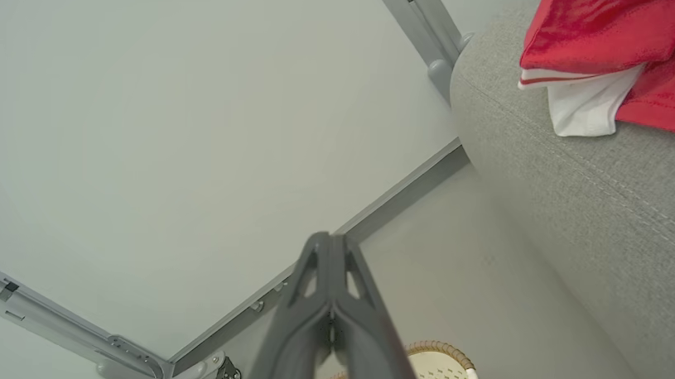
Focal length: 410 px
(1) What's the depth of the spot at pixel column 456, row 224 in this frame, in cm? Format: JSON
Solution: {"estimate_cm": 77.7}
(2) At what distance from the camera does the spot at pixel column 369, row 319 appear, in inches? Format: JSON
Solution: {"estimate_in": 3.0}
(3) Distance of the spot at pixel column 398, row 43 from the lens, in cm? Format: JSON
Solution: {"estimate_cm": 73.1}
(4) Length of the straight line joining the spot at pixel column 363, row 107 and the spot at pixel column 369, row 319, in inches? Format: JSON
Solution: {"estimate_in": 28.4}
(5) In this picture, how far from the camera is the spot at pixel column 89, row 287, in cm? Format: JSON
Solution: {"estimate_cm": 87.6}
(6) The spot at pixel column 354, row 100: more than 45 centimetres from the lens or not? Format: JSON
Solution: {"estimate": true}
